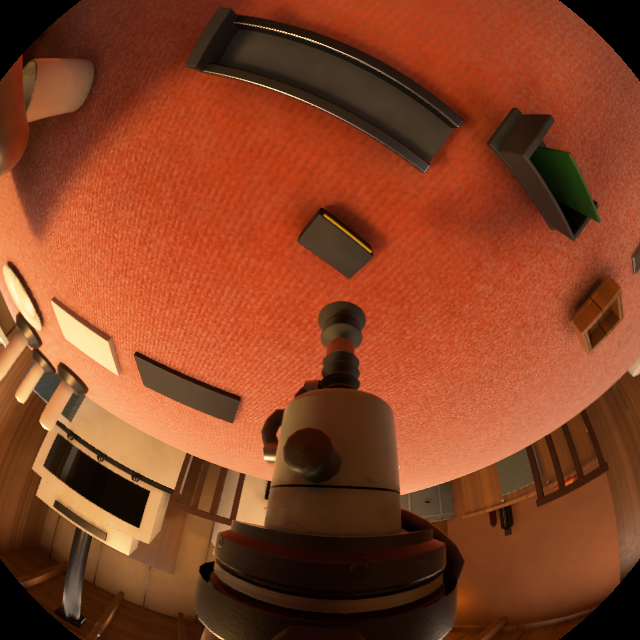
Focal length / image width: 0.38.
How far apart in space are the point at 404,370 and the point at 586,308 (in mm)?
313

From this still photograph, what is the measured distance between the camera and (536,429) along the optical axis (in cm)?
52.0

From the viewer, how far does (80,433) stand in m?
1.078

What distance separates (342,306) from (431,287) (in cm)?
17.5

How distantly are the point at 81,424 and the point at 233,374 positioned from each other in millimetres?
2082

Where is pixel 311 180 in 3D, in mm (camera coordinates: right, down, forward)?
(-7, -123, 188)

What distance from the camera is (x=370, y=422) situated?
6.2 cm

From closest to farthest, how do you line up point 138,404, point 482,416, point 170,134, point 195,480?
point 170,134 < point 482,416 < point 138,404 < point 195,480

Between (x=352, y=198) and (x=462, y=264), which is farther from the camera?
(x=462, y=264)

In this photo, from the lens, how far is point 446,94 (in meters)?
0.119

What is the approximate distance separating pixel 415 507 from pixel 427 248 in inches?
138.54

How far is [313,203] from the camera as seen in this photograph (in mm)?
202

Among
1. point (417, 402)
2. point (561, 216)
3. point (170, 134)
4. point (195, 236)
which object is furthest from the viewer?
point (417, 402)

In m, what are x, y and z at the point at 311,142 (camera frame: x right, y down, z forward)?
(-0.007, -0.150, 0.165)

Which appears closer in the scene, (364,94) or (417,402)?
(364,94)

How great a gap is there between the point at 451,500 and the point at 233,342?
4.210 meters

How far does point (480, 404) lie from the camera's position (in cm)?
40.0

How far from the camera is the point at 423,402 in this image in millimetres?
396

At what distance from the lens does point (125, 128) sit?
139 millimetres

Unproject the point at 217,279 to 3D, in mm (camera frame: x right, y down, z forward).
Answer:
(-121, -48, 264)

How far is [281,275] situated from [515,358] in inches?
15.40

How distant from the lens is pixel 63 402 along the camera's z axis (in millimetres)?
508

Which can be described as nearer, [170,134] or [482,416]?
[170,134]
